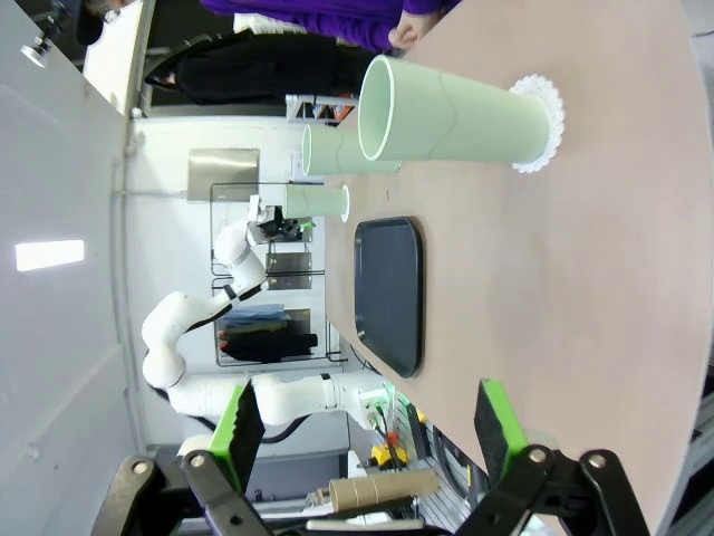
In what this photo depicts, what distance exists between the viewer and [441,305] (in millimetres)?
553

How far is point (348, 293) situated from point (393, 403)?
13.62 inches

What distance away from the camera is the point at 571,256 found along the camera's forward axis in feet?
1.02

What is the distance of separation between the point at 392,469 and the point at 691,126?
3.531ft

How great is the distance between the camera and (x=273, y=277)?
439.6cm

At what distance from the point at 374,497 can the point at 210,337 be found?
154.07 inches

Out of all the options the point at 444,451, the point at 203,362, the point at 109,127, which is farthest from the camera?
the point at 203,362

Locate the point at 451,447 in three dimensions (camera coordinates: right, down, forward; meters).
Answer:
(0.187, 0.356, 0.795)

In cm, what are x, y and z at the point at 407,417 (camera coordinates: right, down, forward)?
(11.6, 35.8, 100.6)

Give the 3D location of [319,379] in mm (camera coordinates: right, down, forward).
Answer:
(-126, 291, 1150)

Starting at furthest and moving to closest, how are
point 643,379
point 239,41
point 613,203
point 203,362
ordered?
point 203,362
point 239,41
point 613,203
point 643,379

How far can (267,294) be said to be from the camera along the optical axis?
4384 mm

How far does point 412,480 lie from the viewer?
2.808ft

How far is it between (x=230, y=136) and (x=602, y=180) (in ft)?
14.93

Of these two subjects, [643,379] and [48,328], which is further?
[48,328]

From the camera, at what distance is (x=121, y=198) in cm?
377.1

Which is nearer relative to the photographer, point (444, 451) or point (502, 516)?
point (502, 516)

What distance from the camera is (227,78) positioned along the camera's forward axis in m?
2.12

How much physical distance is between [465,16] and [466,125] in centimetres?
25.3

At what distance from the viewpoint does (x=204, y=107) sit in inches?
162.26

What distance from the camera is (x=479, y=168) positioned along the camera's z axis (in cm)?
44.0

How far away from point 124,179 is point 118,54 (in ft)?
4.78

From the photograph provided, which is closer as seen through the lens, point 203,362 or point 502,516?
point 502,516
